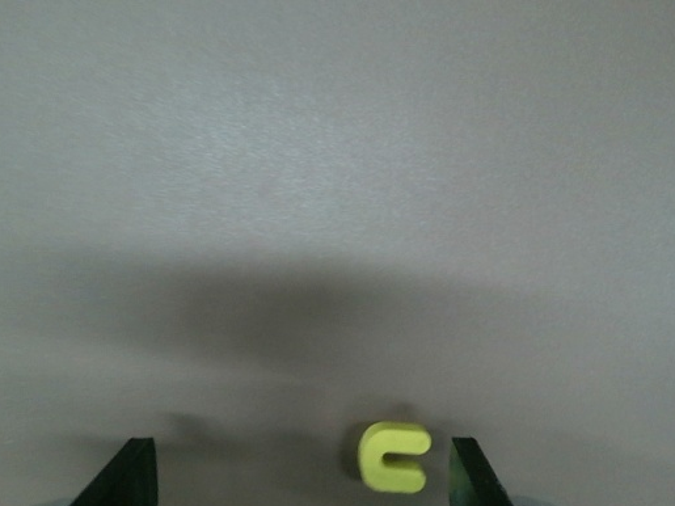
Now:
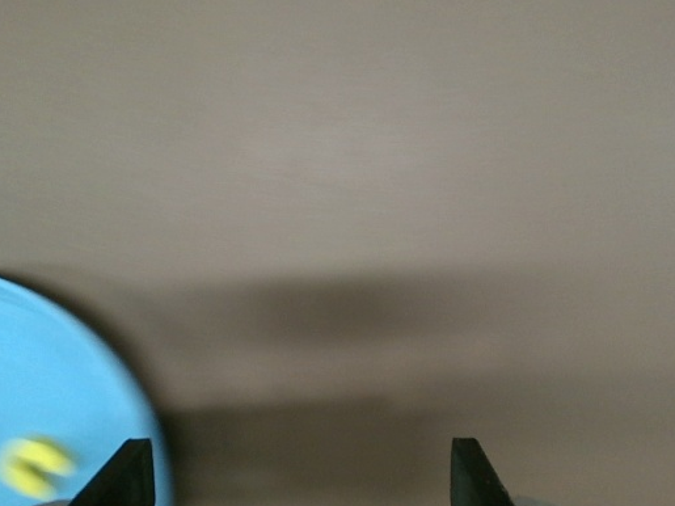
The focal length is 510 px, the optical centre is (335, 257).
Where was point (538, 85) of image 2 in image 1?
[375, 186]
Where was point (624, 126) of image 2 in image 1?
[467, 266]
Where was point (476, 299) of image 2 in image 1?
[226, 429]
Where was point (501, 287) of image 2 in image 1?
[262, 422]
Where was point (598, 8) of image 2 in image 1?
[473, 115]
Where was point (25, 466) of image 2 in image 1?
out of view
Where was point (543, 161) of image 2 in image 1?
[356, 281]
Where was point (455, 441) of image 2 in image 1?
on the gripper
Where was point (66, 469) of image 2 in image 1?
out of view
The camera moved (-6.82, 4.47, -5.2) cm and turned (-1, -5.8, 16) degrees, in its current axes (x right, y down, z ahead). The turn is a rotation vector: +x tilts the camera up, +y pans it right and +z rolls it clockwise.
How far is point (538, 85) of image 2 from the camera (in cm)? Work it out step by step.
Same point in image 1: (375, 186)
Lens distortion: small
Without the rotation = (375, 186) rotated by (1, 5.8, -16) degrees = (404, 161)
Shift in x = 404 - 538 = -134 px
Pixels from centre = 404 - 335 = 69 px
Depth = (focal length × move right - pixels from centre × move ahead) / shift = (510 × (-6.82) - 69 × (-5.2)) / (-134) = (-3478.2 - (-358.8)) / (-134) = -3119.4 / (-134) = 23.3 cm
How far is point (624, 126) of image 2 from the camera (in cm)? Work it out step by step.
Same point in image 1: (467, 266)
Lens distortion: small
Without the rotation = (467, 266) rotated by (1, 5.8, -16) degrees = (519, 212)
Shift in x = 519 - 624 = -105 px
Pixels from centre = 519 - 335 = 184 px
Depth = (focal length × move right - pixels from centre × move ahead) / shift = (510 × (-6.82) - 184 × (-5.2)) / (-105) = (-3478.2 - (-956.8)) / (-105) = -2521.4 / (-105) = 24.0 cm
